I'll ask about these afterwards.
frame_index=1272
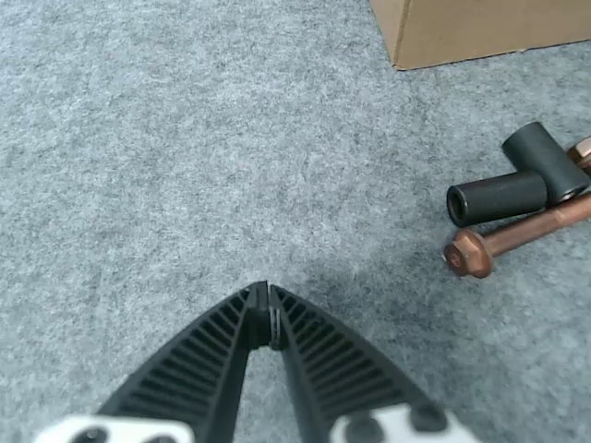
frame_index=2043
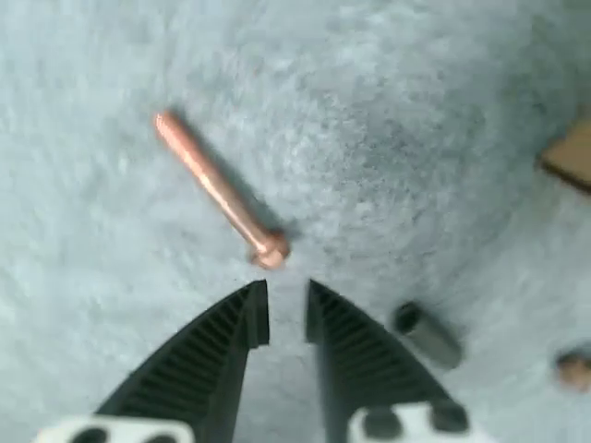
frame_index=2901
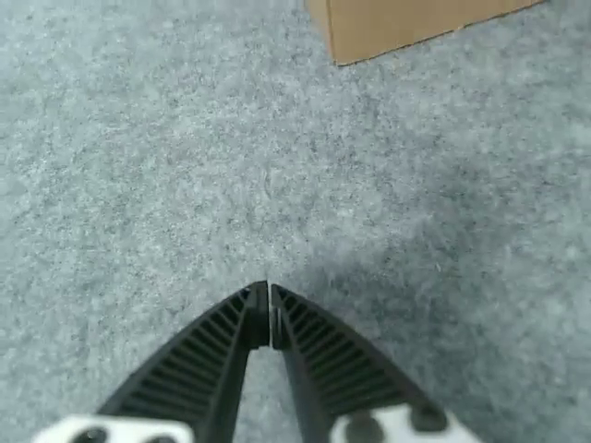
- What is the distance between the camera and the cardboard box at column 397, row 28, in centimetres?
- 21 cm
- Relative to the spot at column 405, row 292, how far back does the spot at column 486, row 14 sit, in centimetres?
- 5 cm
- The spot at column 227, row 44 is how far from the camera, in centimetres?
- 24 cm
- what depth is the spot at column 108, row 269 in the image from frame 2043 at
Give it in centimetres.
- 19 cm
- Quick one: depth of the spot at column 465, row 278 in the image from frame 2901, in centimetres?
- 17 cm
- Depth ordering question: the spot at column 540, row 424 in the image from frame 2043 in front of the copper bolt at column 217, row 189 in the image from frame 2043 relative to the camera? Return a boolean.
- false
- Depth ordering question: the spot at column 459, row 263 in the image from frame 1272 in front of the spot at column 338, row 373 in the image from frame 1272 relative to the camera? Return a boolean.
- false
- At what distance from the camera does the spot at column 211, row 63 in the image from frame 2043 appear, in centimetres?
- 15 cm
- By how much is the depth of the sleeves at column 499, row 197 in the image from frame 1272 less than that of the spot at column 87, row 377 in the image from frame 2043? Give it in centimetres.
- 5 cm
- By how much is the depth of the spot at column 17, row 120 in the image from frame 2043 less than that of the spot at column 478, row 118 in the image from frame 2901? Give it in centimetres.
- 4 cm
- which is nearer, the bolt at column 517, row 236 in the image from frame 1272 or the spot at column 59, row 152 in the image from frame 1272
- the bolt at column 517, row 236 in the image from frame 1272
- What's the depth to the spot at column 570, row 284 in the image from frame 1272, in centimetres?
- 17 cm
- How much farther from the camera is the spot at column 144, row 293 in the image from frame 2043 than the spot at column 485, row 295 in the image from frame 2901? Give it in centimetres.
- 3 cm
